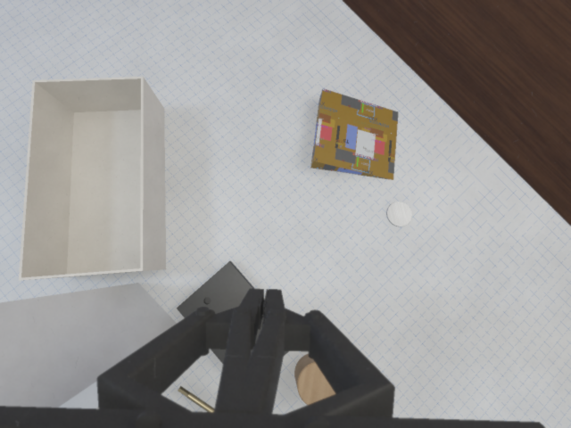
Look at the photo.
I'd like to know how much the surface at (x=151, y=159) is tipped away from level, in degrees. About 90°.
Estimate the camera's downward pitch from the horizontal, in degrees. About 80°.
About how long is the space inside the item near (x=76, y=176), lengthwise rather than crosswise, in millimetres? About 159 millimetres.
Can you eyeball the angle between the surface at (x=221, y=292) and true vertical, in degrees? About 90°.
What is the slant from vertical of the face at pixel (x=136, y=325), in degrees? About 0°.
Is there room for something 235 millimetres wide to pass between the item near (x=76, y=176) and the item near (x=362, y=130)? Nope.
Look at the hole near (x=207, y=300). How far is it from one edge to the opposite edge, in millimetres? About 6 millimetres.
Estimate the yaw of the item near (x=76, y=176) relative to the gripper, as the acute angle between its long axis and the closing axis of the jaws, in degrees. About 84°.
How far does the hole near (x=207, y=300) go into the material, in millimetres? About 4 millimetres.
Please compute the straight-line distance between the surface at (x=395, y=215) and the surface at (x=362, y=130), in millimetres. About 92 millimetres.
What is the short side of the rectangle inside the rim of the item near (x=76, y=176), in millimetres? About 85 millimetres.
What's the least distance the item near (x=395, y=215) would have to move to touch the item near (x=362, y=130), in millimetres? About 23 millimetres.
